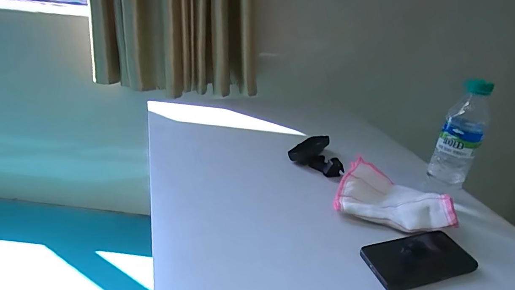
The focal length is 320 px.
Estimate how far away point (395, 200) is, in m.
0.519
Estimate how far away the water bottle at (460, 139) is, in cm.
53.8
